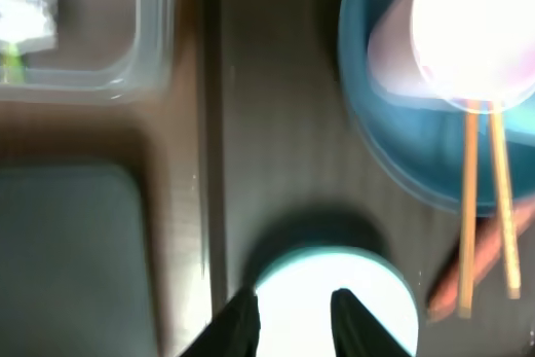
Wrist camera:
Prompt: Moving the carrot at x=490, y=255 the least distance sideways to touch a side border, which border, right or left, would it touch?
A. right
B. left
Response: A.

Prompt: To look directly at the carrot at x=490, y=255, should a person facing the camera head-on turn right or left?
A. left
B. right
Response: A.

